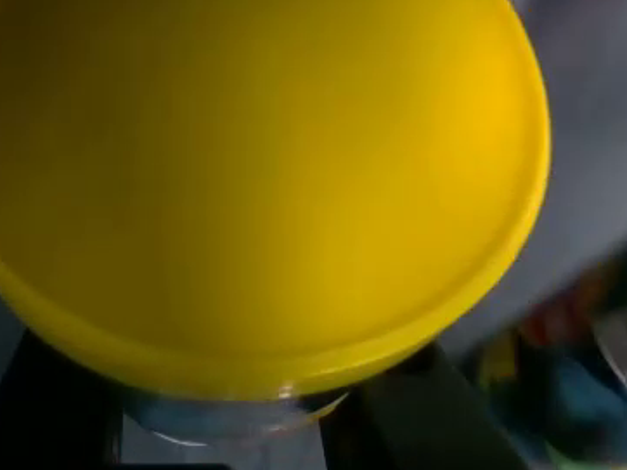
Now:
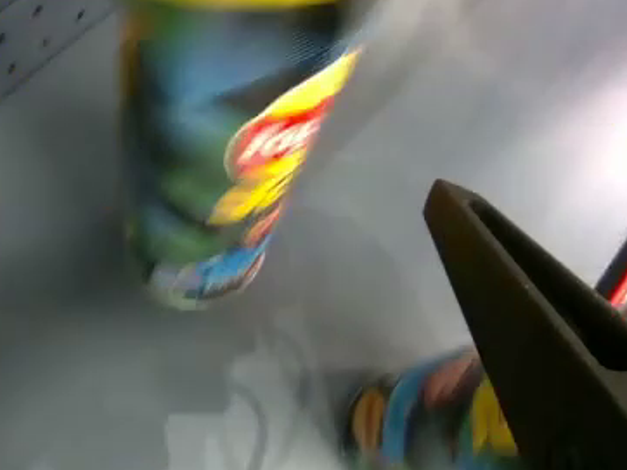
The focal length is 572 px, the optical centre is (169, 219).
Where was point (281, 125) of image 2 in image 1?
moved
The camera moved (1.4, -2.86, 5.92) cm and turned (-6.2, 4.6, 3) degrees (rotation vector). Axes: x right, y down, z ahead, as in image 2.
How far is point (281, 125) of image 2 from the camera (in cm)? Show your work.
Match in image 1: it moved, so can't triangulate
Depth ≈ 12.7 cm
